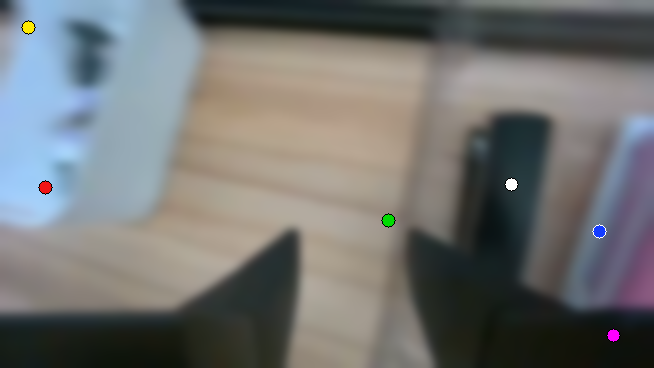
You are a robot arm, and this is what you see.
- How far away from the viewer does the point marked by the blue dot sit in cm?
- The depth of the point marked by the blue dot is 18 cm.
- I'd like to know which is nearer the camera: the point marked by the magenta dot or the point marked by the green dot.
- Comparing the point marked by the magenta dot and the point marked by the green dot, the smaller distance from the camera belongs to the point marked by the magenta dot.
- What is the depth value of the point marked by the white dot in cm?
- The distance from the camera to the point marked by the white dot comes out to 17 cm.
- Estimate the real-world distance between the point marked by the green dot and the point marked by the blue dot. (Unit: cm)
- Measured point to point, the point marked by the green dot and the point marked by the blue dot are 12 cm apart.
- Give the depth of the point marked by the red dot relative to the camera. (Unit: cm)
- The distance from the camera to the point marked by the red dot comes out to 28 cm.
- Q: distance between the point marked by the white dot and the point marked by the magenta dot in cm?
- The vector from the point marked by the white dot to the point marked by the magenta dot has a length of 14 cm.
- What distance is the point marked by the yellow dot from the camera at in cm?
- The camera depth at the point marked by the yellow dot is 27 cm.
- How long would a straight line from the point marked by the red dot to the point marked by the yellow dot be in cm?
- The distance from the point marked by the red dot to the point marked by the yellow dot is 13 cm.
